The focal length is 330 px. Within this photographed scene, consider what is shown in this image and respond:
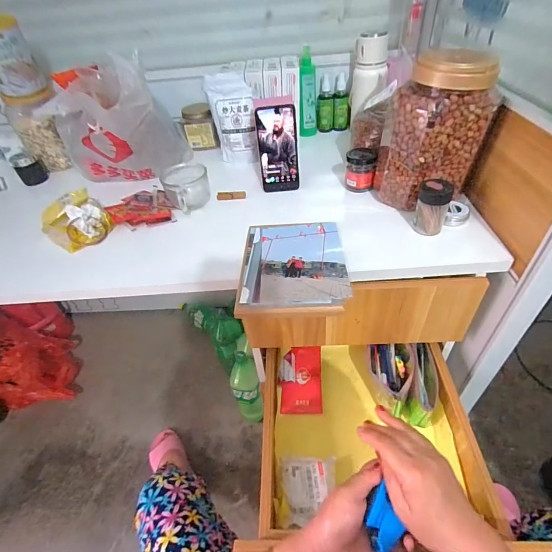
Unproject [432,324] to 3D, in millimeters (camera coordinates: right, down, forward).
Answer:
(274, 84, 587)

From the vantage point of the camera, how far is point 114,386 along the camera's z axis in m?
1.233

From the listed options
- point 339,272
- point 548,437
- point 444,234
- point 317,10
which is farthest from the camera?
point 548,437

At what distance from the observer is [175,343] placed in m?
1.363

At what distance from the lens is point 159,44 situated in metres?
0.981

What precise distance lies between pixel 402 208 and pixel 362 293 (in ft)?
0.635

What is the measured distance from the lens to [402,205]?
0.614m

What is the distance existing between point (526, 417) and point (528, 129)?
3.396 ft

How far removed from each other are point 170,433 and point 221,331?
14.92 inches

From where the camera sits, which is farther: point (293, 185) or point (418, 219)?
point (293, 185)

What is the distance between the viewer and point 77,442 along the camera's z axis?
3.551ft

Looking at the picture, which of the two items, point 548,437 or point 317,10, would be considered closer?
point 317,10

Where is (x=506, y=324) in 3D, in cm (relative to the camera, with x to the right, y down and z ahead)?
(38.0, 8.0, 55.3)

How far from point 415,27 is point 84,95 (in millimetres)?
743

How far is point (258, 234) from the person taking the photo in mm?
580

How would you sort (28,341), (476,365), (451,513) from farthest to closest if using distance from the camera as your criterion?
(28,341) → (476,365) → (451,513)

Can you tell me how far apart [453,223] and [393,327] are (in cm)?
20.7

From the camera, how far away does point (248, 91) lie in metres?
0.772

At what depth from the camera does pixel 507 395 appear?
1.138 m

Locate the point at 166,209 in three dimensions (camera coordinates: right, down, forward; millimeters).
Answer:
(-225, -137, 687)

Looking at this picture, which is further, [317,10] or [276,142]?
[317,10]

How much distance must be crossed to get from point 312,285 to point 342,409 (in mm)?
325

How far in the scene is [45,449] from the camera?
1078 mm
